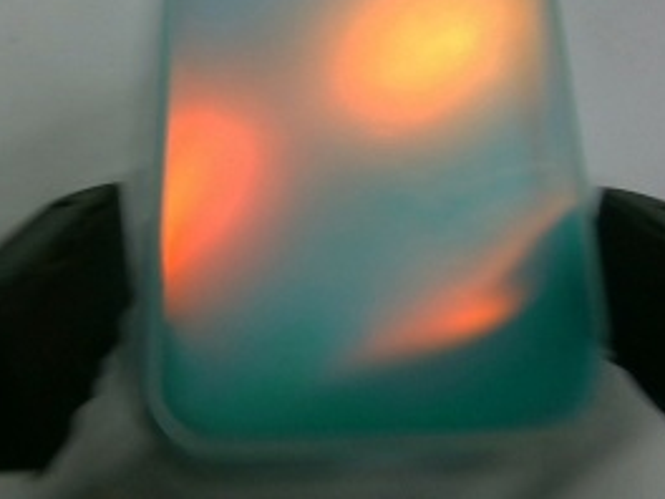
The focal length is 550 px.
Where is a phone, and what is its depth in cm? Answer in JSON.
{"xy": [374, 275], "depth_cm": 8.4}
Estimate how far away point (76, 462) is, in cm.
9.0
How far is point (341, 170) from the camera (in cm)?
9.8
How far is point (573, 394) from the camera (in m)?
0.09
